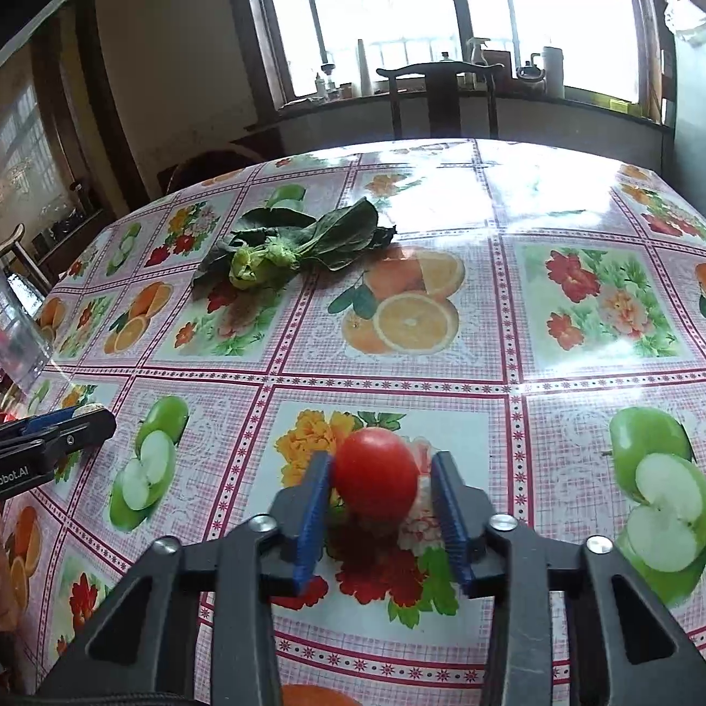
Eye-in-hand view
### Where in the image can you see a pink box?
This photo doesn't show any pink box.

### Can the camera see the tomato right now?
yep

